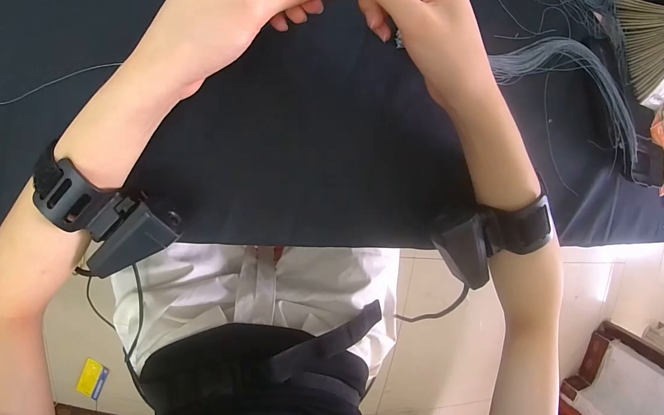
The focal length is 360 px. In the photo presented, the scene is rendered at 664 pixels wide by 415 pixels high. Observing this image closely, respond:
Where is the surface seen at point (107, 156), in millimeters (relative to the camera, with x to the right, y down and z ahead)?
(-114, -28, 160)

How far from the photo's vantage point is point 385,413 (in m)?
1.07

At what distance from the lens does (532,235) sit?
0.746 ft

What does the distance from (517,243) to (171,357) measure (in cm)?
37.6

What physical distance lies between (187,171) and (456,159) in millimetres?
196

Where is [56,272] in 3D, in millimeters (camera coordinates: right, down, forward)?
(-171, 42, 179)

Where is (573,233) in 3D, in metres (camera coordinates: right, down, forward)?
(0.249, 0.024, 0.310)

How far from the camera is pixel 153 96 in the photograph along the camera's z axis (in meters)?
0.15

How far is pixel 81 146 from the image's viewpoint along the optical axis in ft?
0.49

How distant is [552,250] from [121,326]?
50.3 centimetres

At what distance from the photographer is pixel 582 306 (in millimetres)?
1082

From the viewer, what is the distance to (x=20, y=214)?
15.2cm

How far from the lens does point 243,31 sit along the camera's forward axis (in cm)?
15.8

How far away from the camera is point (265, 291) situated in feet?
1.41

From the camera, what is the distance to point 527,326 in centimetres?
25.1
